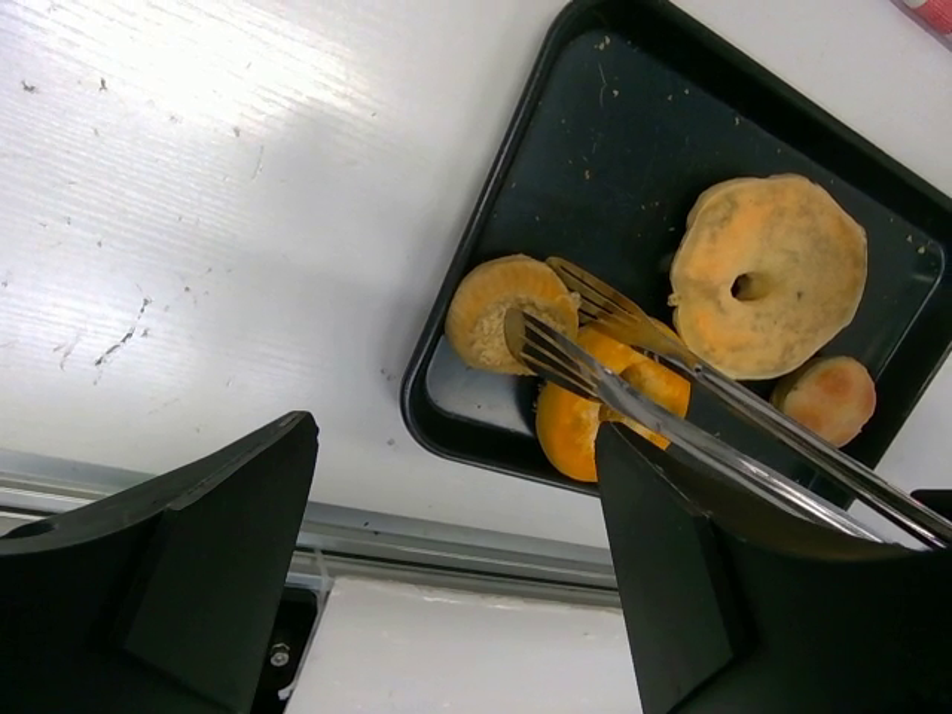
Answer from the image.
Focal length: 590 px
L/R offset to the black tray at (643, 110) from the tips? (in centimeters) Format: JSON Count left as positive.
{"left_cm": -8.9}
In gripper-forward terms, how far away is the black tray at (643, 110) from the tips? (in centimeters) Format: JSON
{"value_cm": 20.4}
